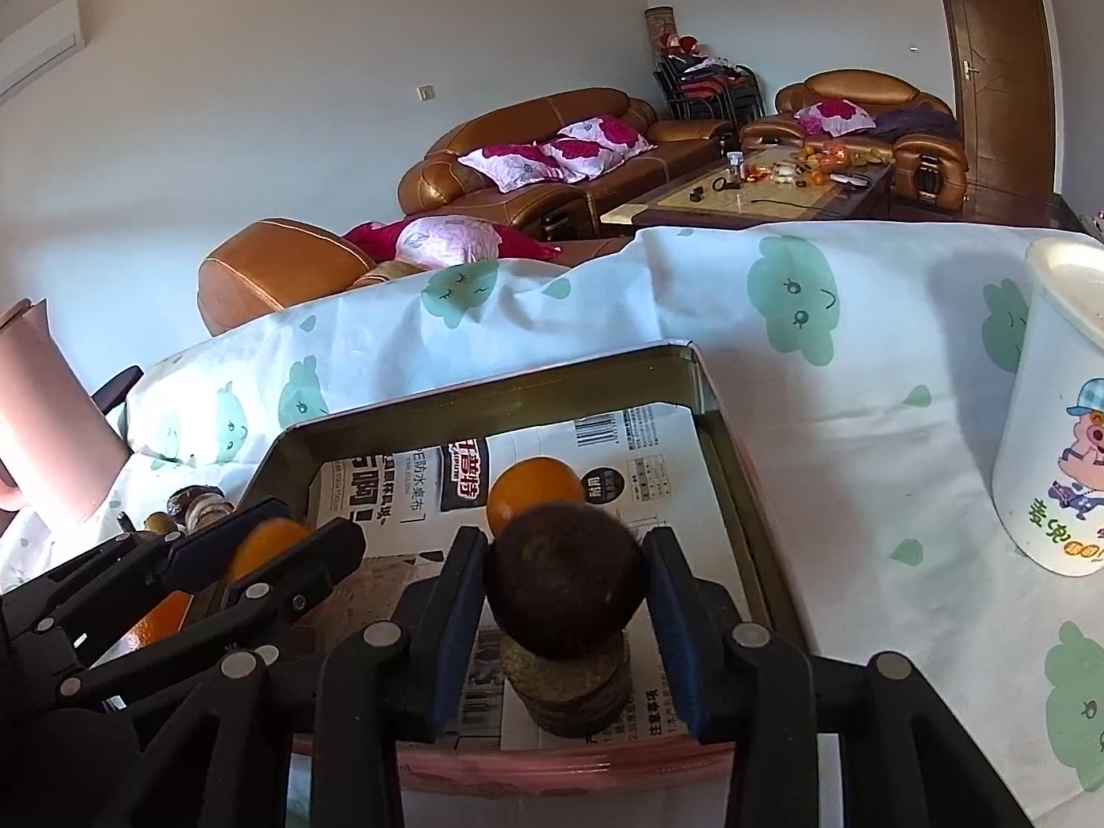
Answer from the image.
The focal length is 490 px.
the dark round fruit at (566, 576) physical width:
3.5 cm
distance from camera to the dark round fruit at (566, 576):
10.1 cm
